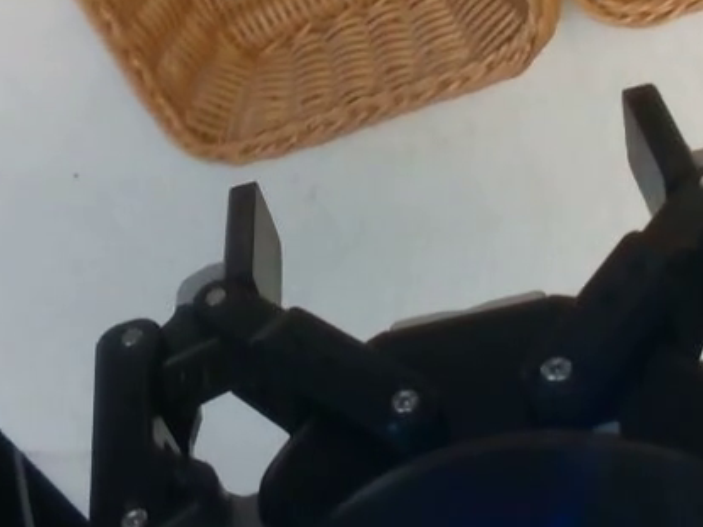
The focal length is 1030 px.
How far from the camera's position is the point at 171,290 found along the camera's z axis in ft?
2.138

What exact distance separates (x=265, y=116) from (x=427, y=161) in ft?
0.380

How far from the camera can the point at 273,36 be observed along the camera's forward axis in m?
0.522

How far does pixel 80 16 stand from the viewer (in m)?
0.531

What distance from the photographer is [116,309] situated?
66.5 cm

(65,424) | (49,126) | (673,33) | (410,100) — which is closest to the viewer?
(410,100)

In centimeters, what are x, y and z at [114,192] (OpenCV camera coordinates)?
(-13.9, -4.2, 60.2)

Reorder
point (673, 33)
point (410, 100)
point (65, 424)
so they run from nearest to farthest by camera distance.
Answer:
point (410, 100)
point (673, 33)
point (65, 424)

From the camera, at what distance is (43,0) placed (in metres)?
0.525

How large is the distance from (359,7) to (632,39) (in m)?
0.140

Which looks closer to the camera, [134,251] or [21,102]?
[21,102]

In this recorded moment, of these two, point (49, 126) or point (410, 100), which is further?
point (49, 126)

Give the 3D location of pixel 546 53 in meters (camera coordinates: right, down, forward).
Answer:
(0.100, -0.108, 0.540)

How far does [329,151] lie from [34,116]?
0.538ft

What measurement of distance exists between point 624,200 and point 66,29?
12.66 inches

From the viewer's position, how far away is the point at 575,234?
0.617 m

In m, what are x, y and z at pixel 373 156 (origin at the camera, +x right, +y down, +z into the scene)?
(0.012, -0.060, 0.583)

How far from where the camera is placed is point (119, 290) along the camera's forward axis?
653 millimetres

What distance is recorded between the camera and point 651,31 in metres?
0.532

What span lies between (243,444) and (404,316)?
0.577ft

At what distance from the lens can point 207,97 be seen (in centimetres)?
51.1

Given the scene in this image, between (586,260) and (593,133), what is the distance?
0.091m

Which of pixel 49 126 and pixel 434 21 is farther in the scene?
pixel 49 126
